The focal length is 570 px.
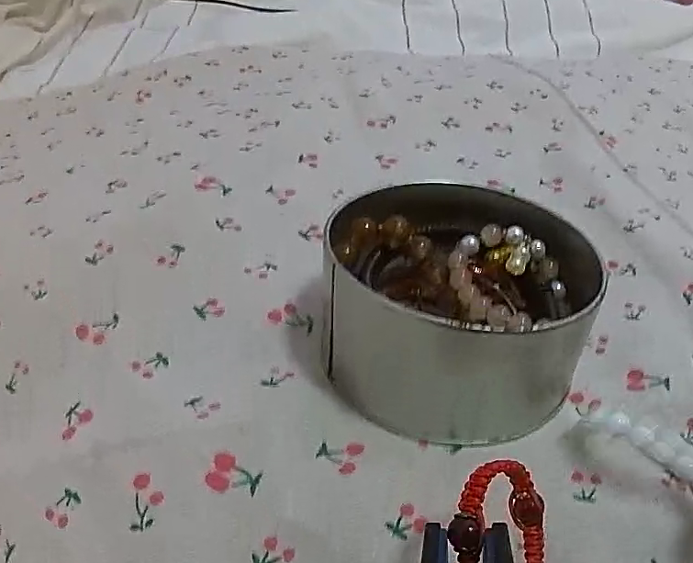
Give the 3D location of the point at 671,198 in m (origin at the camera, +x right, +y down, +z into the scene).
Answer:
(0.184, -0.056, 0.290)

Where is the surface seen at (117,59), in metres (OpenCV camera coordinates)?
(-0.218, -0.213, 0.472)

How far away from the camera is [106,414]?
173mm

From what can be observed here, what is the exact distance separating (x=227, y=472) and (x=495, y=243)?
12.4cm

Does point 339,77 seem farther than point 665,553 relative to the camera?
Yes

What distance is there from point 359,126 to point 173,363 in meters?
0.203

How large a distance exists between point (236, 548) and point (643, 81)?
473 mm

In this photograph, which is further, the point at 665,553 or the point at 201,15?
the point at 201,15

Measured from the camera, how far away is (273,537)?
14.3cm

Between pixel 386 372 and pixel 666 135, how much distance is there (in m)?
0.327

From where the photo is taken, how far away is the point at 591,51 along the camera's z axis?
1.742ft

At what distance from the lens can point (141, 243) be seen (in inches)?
8.99

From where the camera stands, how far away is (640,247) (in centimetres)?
24.9

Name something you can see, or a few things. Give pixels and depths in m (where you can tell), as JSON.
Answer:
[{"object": "red braided bracelet", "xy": [493, 498]}, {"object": "white bead bracelet", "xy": [690, 476]}, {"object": "round metal tin", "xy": [461, 378], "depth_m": 0.156}, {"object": "cherry-print bedsheet", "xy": [2, 353], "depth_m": 0.189}]

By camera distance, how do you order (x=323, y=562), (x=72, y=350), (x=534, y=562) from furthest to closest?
1. (x=72, y=350)
2. (x=323, y=562)
3. (x=534, y=562)

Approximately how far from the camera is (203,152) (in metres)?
0.295

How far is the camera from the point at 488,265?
0.203 m

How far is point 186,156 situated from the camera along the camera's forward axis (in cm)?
29.3
